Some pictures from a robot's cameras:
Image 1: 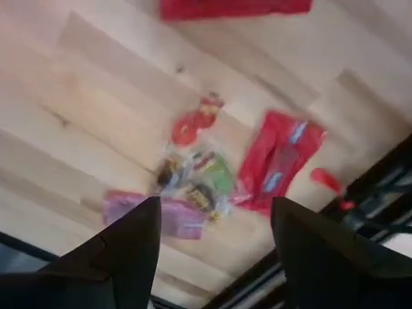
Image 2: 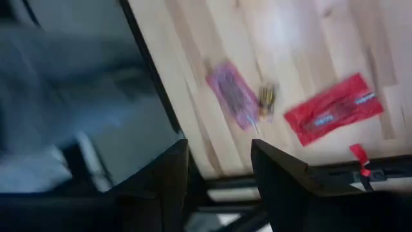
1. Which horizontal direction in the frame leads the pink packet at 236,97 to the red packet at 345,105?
right
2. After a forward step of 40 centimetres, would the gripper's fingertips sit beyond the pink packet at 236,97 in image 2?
yes
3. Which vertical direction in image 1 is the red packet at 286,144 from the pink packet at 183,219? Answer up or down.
up
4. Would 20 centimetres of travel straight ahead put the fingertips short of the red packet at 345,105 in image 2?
no
